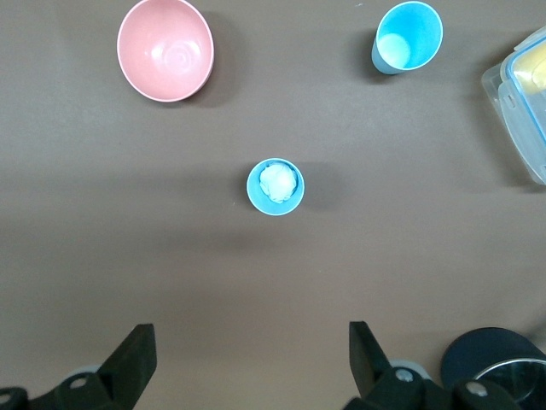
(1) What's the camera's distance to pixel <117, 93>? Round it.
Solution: Estimated at 50 cm.
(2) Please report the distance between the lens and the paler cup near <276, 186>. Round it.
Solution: Somewhere near 49 cm.
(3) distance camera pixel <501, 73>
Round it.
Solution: The camera is 40 cm from pixel <501, 73>.
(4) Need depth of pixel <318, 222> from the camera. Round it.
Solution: 52 cm.
